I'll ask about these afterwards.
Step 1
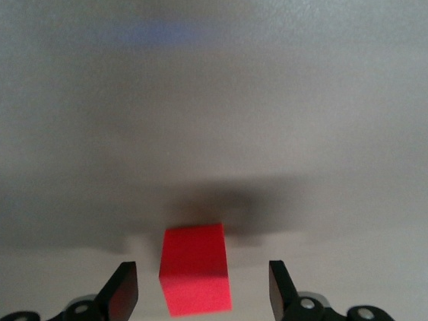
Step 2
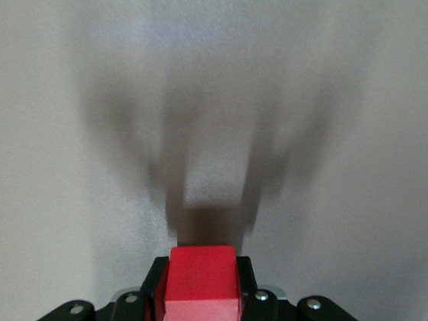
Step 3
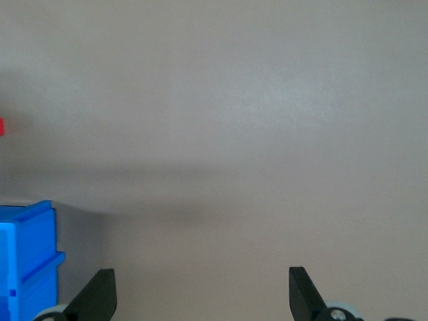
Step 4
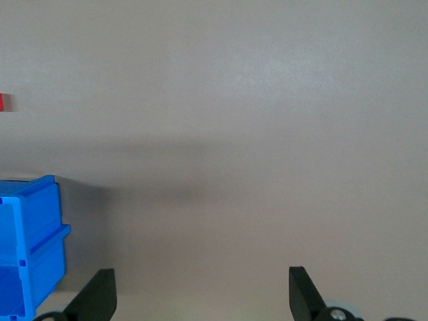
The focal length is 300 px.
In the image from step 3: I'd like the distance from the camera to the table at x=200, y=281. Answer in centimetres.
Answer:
~64.6 cm
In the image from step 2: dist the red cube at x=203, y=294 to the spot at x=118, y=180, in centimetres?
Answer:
~7.5 cm
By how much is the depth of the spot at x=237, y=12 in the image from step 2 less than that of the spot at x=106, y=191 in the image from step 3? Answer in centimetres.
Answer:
50.3 cm
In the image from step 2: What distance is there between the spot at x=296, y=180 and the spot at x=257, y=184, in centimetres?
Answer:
~2.3 cm
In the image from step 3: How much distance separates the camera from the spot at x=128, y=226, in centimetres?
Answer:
~64.3 cm
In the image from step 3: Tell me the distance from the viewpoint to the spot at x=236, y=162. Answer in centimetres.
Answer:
~61.1 cm
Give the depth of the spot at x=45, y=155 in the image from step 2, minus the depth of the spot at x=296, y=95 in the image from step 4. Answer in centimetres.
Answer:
-42.9 cm
